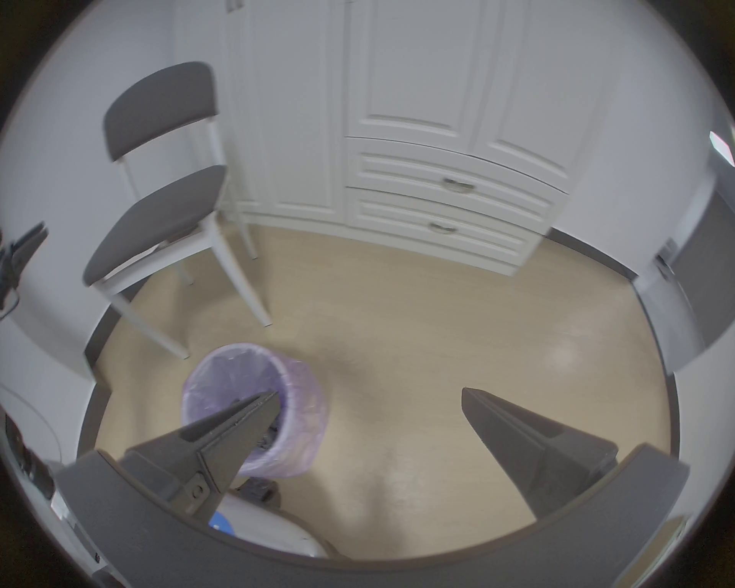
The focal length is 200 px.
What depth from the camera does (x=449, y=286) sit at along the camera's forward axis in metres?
0.761

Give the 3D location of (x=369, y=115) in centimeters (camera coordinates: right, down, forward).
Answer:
(0.8, -54.3, 47.5)

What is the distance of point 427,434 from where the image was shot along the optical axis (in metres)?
0.452

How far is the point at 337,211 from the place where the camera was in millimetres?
800

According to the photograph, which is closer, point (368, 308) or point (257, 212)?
point (368, 308)

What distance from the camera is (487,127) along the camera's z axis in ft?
1.347

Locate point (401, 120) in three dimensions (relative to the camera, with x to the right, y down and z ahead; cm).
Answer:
(10.3, -51.7, 46.8)

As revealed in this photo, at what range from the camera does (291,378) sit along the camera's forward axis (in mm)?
312

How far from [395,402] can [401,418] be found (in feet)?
0.158

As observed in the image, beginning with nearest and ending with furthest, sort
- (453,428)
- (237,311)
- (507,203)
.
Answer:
(453,428), (507,203), (237,311)

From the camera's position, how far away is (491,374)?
0.550 meters

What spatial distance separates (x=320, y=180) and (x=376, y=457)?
3.019 feet

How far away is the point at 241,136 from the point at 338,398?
1.018 metres

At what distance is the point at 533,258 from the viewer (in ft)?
3.018

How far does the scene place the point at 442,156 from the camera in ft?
1.697

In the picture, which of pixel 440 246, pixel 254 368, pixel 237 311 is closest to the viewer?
pixel 254 368

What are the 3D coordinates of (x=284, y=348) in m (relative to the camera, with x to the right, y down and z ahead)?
(-0.260, 0.168, 0.585)

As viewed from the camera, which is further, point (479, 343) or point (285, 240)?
point (285, 240)

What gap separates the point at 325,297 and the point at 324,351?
0.666 ft

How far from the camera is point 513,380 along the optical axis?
1.748 feet

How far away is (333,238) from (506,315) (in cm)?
82.3

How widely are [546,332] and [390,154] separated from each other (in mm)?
907

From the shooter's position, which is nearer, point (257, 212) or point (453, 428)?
point (453, 428)
